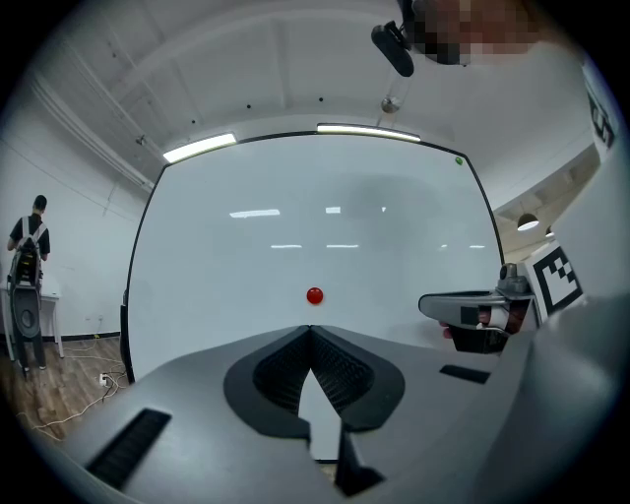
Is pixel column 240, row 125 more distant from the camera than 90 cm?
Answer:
Yes
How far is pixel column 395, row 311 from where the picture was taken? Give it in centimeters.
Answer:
26 cm.
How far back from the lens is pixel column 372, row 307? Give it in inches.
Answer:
Somewhere near 10 in.
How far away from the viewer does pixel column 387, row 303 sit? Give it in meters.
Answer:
Around 0.26 m.
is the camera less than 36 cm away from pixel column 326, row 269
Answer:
Yes
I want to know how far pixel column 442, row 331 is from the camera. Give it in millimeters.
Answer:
Depth: 238 mm.
